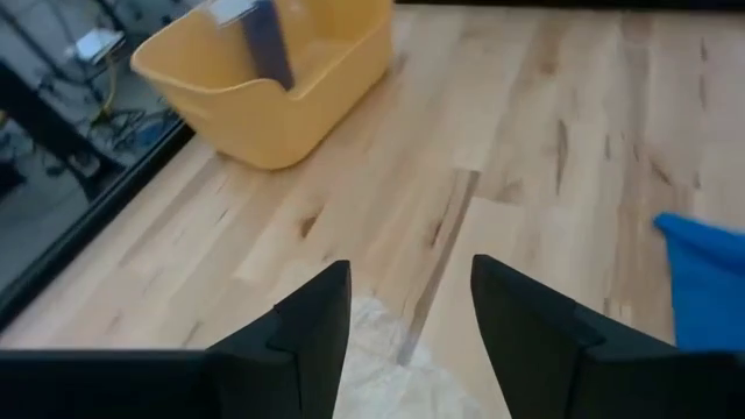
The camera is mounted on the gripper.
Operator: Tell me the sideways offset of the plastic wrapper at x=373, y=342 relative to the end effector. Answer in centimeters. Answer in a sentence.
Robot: Measured sideways from the fingers, the position of the plastic wrapper at x=373, y=342 is 1.2 centimeters to the left.
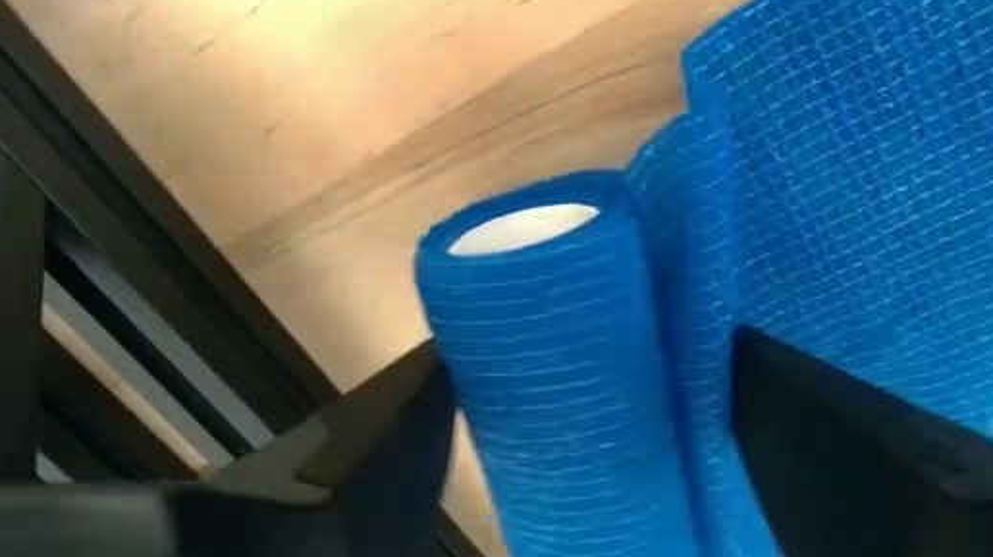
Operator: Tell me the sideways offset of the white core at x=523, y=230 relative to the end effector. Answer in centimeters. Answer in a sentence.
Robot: Measured sideways from the fingers, the position of the white core at x=523, y=230 is 1.1 centimeters to the left.
